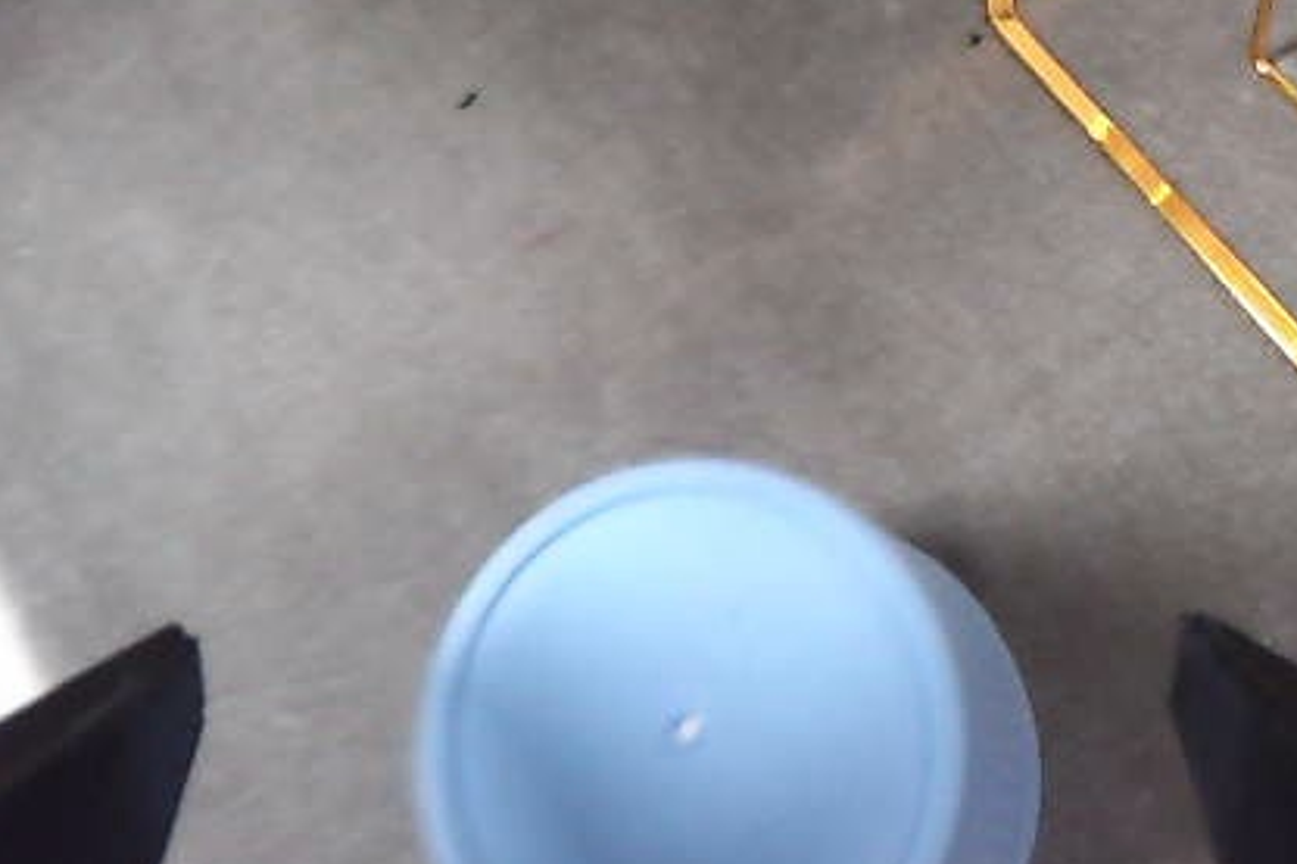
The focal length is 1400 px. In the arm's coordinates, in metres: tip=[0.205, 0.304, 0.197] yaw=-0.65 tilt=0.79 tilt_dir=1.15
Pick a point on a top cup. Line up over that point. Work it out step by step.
Top cup: at (709, 740)
Where the gripper would land: (793, 744)
Gap right in the picture ≈ -0.011 m
Gap up in the picture ≈ 0.001 m
Picture right, in the arm's axes = (cos(yaw), sin(yaw)) = (cos(-0.65), sin(-0.65)) = (0.796, -0.605)
Picture up, in the arm's axes = (-sin(yaw), cos(yaw)) = (0.605, 0.796)
Move = gap right · picture right + gap up · picture up = -0.011 · (0.796, -0.605) + 0.001 · (0.605, 0.796) = (-0.008, 0.007) m
New position = tip + move = (0.205, 0.304) + (-0.008, 0.007) = (0.197, 0.311) m
Distance to move = √((-0.008)² + 0.007²) = 0.011 m
Lined up before the move (within 0.02 m)? 0.011 < 0.02, so yes
